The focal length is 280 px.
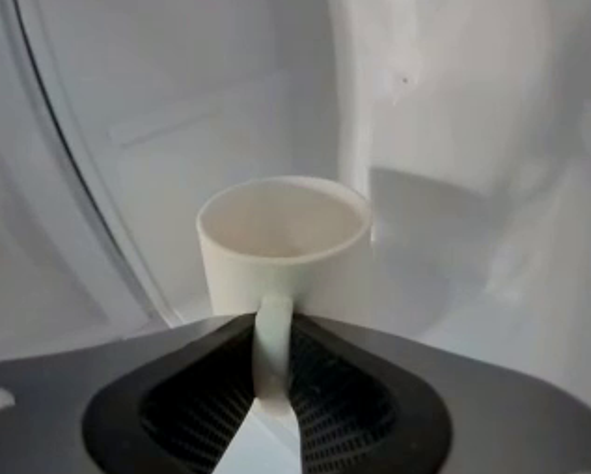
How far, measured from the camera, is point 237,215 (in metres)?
0.133

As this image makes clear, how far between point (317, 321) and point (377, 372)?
0.116 ft

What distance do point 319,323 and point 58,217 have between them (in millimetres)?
204

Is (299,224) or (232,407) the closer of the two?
(232,407)

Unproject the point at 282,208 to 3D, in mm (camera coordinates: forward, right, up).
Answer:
(137, -6, 14)

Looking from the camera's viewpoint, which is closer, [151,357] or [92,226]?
[151,357]

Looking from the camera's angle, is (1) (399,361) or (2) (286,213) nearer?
(1) (399,361)

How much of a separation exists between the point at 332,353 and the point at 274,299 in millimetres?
34

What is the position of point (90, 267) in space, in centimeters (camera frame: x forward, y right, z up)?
(20.6, -16.9, -3.1)

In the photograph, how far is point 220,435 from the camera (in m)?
0.088

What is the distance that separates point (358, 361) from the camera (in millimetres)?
81

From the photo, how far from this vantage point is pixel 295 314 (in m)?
0.111

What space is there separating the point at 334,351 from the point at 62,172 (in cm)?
20.8

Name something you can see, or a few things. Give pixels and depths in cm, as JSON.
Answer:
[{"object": "small cream cup", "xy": [284, 243], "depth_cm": 14.1}]

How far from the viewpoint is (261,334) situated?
0.106 m

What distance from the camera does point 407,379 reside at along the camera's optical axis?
7.2 centimetres

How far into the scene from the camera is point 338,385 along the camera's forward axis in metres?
0.084

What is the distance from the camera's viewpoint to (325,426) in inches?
3.50
